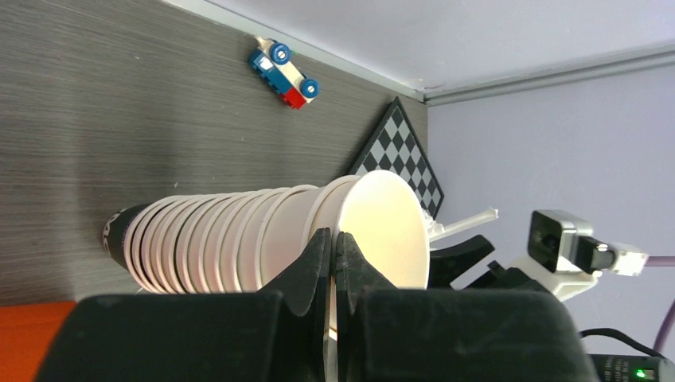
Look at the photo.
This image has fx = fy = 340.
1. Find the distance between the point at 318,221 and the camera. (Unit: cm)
15.7cm from the camera.
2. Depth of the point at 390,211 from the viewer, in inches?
7.8in or so.
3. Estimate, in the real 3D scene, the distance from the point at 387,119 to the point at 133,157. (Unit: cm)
It's about 47.8cm.
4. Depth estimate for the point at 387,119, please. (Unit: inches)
I'd say 27.7in.
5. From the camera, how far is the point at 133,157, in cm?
It's roughly 37.2cm from the lens.
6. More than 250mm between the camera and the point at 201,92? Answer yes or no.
yes
